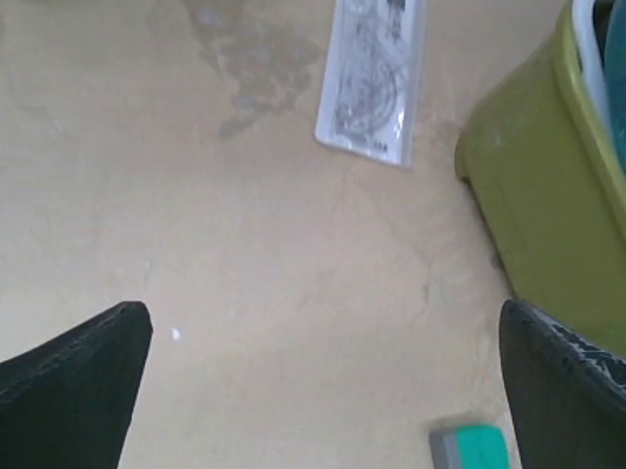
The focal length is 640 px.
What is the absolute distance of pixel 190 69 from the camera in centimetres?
46.7

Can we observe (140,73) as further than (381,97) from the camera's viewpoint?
No

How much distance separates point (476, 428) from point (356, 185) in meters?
0.197

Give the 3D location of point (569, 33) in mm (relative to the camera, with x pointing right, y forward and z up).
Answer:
(152, 365, 119)

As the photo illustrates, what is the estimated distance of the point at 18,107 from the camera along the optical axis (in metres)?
0.421

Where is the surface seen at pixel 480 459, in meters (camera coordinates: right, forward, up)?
(0.117, 0.445, -0.157)

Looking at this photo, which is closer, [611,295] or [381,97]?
[611,295]

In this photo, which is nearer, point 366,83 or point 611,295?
point 611,295

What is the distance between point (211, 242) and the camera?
0.442 m

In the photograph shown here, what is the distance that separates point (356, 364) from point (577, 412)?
36.4 cm

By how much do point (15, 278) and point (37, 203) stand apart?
0.049 metres

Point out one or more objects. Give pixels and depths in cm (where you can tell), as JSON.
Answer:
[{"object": "flat clear packet", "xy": [371, 63]}, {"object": "tabletop", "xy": [70, 219], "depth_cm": 41.5}]

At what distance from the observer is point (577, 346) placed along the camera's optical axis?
0.109 m

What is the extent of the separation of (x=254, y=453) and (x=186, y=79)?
26.1 cm

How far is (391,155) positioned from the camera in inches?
19.84

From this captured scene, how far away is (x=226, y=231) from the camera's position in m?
0.447

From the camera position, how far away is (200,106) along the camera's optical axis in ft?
1.517

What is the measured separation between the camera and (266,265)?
450 millimetres
